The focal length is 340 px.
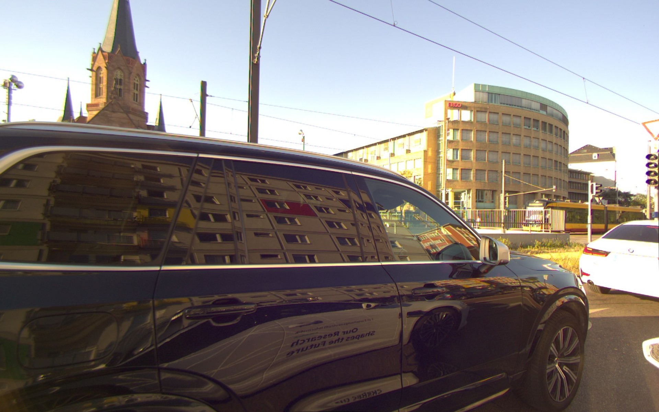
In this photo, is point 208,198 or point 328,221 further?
point 328,221

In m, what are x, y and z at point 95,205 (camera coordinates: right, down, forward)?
(-0.84, -0.01, 1.20)

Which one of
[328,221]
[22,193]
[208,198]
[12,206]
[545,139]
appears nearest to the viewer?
[12,206]

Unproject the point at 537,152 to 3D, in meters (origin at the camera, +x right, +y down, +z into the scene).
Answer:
(41.46, -10.87, 68.21)

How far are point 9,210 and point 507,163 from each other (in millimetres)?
72725

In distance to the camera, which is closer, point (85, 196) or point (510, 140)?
point (85, 196)

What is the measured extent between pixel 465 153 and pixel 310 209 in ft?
218

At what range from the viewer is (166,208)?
1.30 meters

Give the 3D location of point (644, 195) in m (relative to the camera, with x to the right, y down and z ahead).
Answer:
(38.78, -1.55, 41.97)

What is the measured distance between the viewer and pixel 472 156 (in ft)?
205

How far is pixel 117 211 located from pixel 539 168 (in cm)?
8022

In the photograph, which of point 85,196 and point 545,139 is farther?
point 545,139

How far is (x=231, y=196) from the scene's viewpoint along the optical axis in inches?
58.1

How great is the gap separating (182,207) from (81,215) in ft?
1.03

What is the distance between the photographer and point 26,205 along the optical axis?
3.33 feet

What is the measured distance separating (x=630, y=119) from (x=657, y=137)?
3.36 feet

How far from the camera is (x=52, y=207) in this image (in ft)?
3.69

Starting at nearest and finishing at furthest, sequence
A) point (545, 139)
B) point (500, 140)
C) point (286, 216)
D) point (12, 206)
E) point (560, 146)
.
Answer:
point (12, 206) → point (286, 216) → point (500, 140) → point (545, 139) → point (560, 146)

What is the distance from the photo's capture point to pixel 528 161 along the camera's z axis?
6680cm

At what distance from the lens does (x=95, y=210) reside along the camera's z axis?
120 cm

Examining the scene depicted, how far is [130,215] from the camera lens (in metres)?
1.23

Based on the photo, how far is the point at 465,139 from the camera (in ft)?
205

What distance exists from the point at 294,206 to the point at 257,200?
17cm
